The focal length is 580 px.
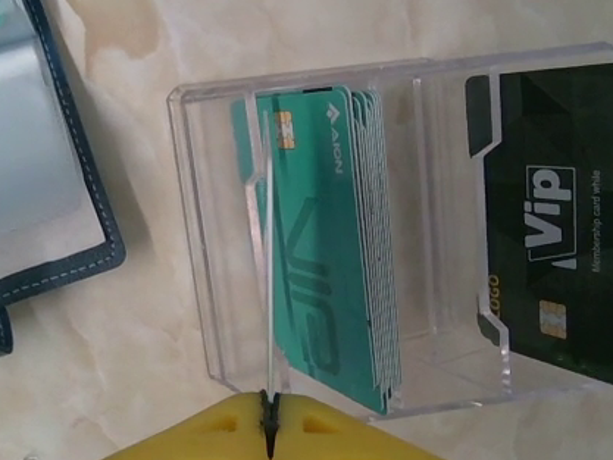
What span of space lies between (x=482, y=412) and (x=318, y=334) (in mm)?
109

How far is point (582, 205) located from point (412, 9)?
91 millimetres

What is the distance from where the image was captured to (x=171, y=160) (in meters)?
0.192

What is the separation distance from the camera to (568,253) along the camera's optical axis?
17.5 cm

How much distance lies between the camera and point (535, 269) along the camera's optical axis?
186 millimetres

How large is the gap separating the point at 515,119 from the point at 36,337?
168 mm

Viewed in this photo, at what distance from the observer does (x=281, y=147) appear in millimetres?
170

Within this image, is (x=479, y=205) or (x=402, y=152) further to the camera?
(x=402, y=152)

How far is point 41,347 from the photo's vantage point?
0.191m

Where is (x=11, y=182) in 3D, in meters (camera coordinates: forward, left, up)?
(0.166, 0.088, 0.014)

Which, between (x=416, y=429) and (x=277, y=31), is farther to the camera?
(x=416, y=429)

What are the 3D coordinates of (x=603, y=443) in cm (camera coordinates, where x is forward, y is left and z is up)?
(27.5, -13.6, -9.7)

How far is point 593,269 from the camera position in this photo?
0.560ft

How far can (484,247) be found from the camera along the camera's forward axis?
198mm

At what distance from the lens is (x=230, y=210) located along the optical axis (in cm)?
20.0

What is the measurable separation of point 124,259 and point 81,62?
0.064 meters
